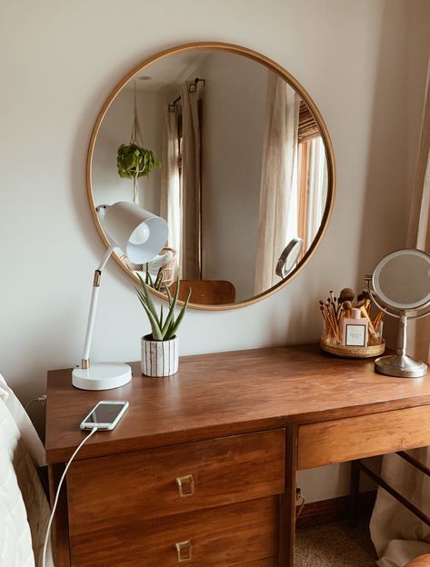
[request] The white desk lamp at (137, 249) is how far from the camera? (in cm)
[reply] 181 cm
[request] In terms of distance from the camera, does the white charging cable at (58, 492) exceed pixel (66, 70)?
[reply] no
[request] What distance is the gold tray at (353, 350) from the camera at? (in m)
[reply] 2.05 m
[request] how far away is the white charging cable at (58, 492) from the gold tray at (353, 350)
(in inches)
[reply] 34 in
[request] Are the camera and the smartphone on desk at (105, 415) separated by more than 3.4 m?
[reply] no
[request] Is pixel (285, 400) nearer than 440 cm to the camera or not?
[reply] yes
